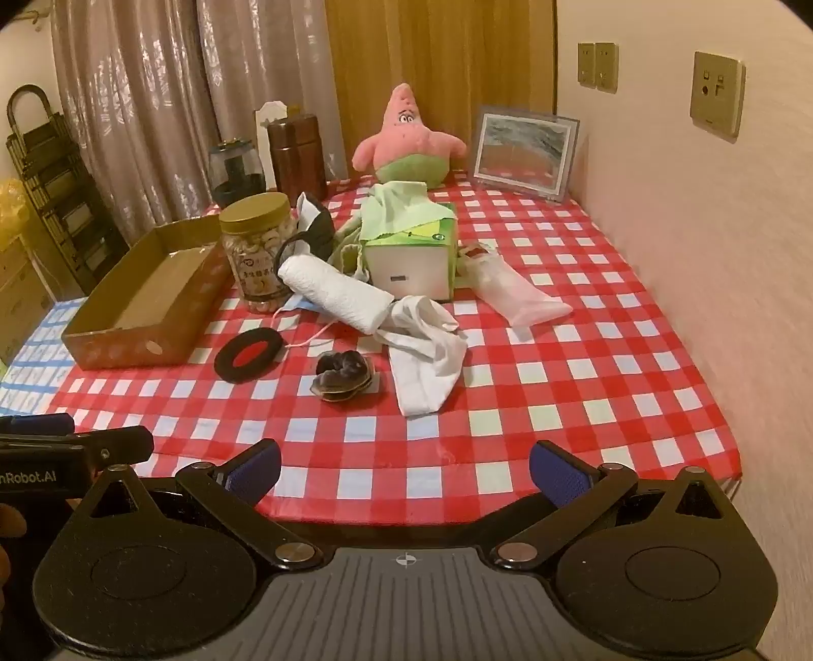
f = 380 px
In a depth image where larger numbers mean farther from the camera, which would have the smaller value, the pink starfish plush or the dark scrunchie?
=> The dark scrunchie
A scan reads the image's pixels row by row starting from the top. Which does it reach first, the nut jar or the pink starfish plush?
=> The pink starfish plush
